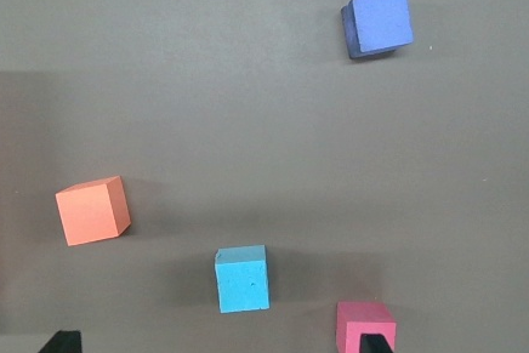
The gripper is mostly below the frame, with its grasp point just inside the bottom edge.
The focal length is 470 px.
Distance from the fingertips to the block at <94, 206>: 15.8 inches.
